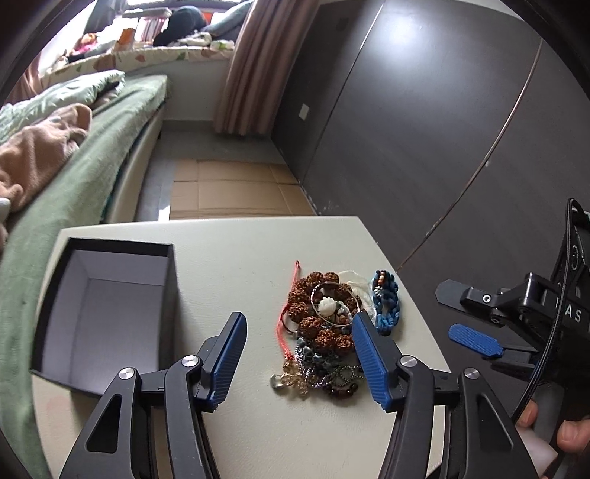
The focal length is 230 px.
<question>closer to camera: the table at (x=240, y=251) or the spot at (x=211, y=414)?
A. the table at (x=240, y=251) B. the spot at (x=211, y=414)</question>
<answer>B. the spot at (x=211, y=414)</answer>
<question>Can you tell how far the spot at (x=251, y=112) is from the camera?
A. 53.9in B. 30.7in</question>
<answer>A. 53.9in</answer>
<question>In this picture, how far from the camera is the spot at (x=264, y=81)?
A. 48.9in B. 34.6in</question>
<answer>A. 48.9in</answer>
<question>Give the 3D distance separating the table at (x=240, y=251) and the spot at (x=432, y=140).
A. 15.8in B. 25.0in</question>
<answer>B. 25.0in</answer>
